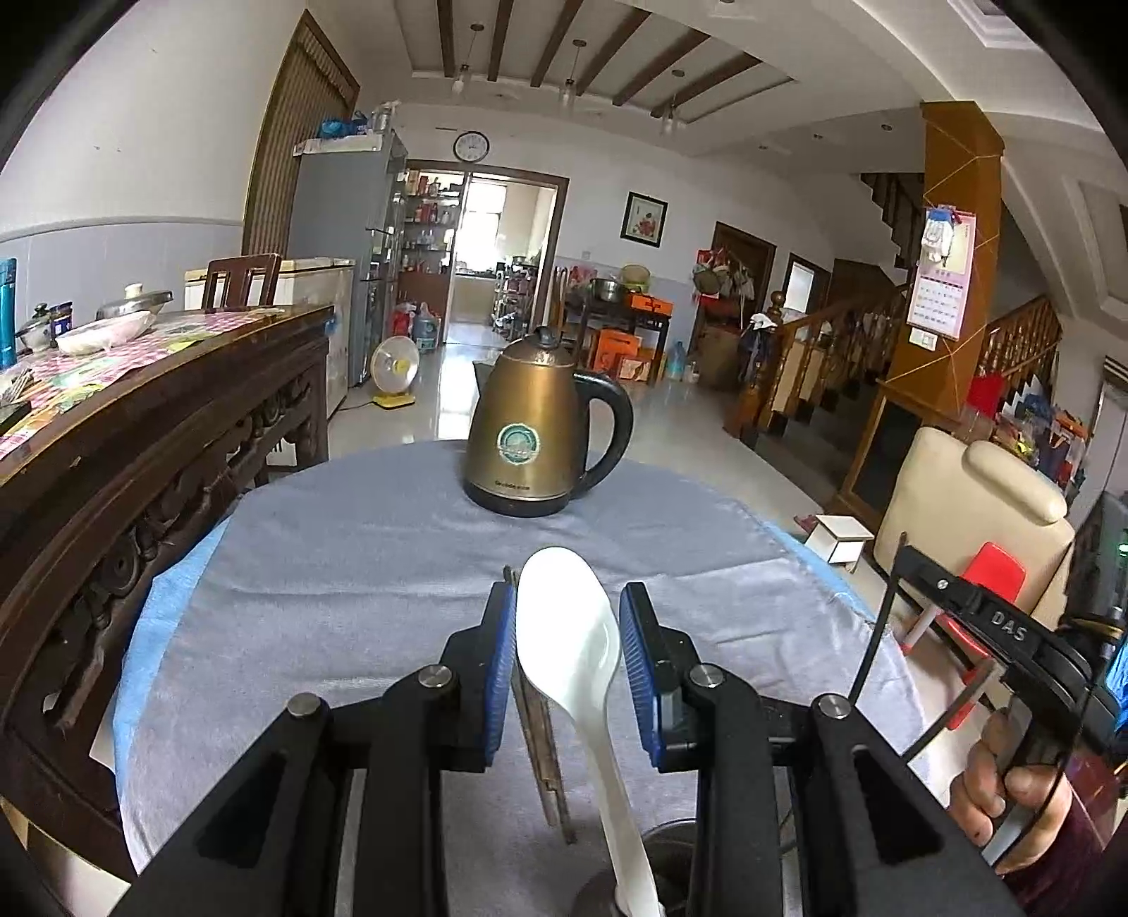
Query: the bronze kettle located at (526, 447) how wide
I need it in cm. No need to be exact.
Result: 21 centimeters.
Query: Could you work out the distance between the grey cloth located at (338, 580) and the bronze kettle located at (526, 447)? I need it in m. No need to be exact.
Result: 0.27 meters.
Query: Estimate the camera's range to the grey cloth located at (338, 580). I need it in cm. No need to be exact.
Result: 39 centimeters.
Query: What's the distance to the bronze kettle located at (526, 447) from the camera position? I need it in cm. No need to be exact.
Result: 53 centimeters.
